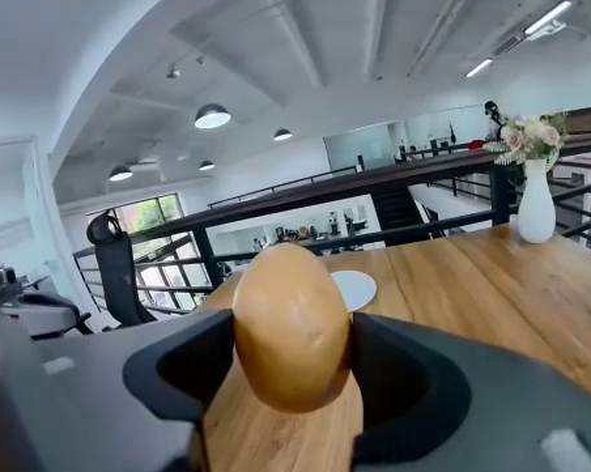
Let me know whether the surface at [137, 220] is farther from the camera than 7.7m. no
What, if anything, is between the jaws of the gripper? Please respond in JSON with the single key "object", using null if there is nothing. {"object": "brown egg"}
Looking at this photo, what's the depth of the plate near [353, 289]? 0.43m
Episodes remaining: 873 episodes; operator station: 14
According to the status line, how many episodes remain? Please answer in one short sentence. There are 873 episodes remaining.
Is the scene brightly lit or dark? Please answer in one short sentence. The scene is brightly lit.
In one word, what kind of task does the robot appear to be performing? Manipulation
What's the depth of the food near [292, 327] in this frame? 0.08m
